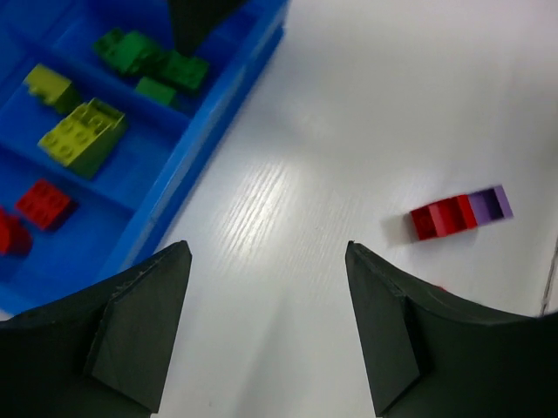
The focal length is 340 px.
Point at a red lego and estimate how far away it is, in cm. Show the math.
Position in the image: (45, 206)
Edge pixels: (30, 190), (63, 222)
Size in the image = √((63 − 30)² + (222 − 190)²) = 46 px
Physical size ≈ 3.6 cm
Distance from the camera = focal length × physical size ÷ size in the image = 340 × 3.6 ÷ 46 = 26.6 cm
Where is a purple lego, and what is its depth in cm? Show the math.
Position in the image: (489, 202)
Edge pixels: (473, 210), (507, 200)
Size in the image = √((507 − 473)² + (210 − 200)²) = 35 px
Physical size ≈ 3.3 cm
Distance from the camera = focal length × physical size ÷ size in the image = 340 × 3.3 ÷ 35 = 32.1 cm
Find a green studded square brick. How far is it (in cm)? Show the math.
Position in the image: (161, 93)
Edge pixels: (139, 82), (175, 99)
Size in the image = √((175 − 139)² + (99 − 82)²) = 40 px
Physical size ≈ 3.5 cm
Distance from the camera = focal length × physical size ÷ size in the image = 340 × 3.5 ÷ 40 = 29.8 cm
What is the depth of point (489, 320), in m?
0.063
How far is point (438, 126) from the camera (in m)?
0.373
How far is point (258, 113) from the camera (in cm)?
34.7
